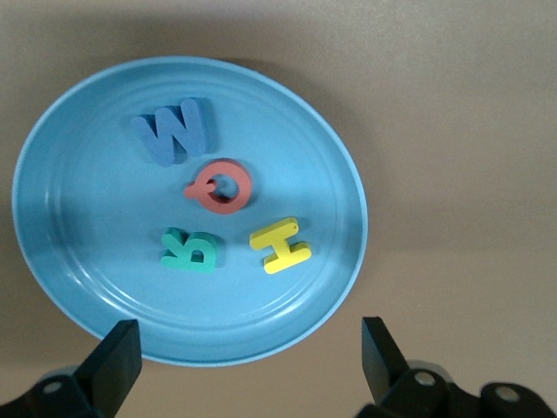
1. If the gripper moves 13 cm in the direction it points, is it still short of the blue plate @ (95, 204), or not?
no
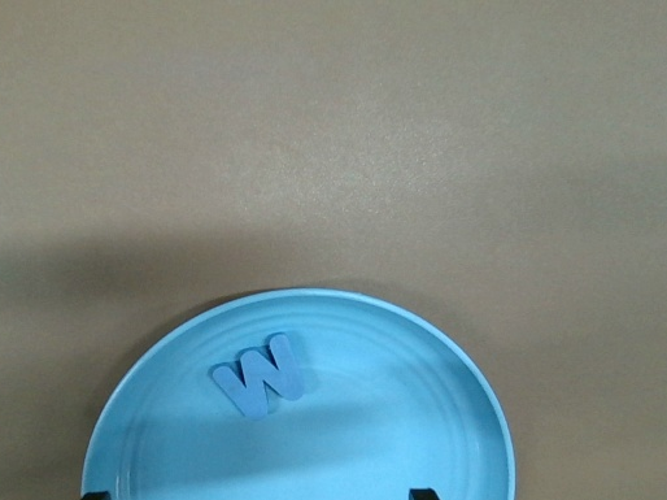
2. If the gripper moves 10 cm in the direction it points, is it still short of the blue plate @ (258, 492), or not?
no
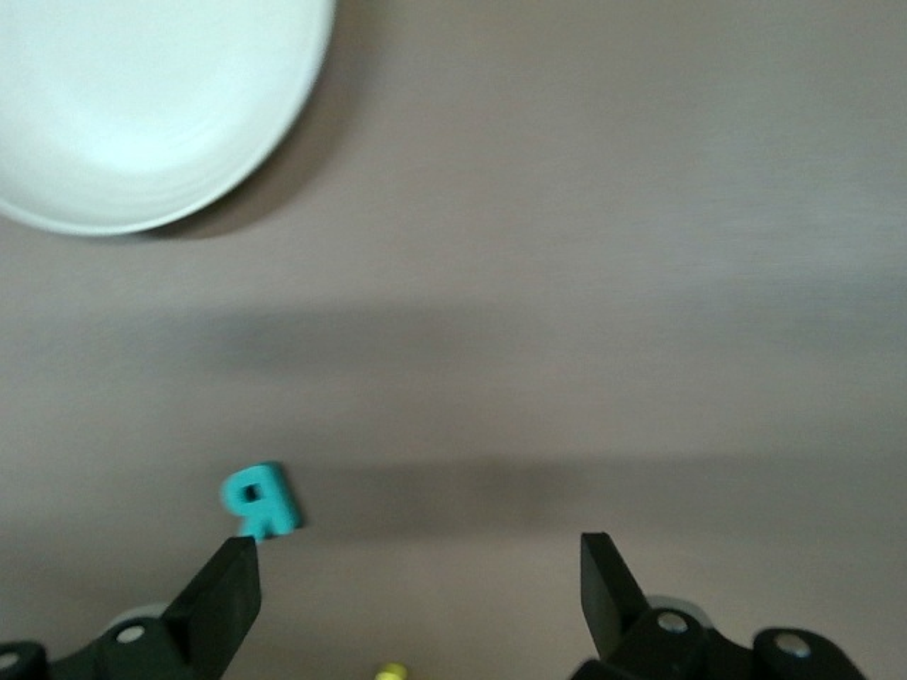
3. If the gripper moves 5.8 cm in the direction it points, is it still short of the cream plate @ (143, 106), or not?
yes
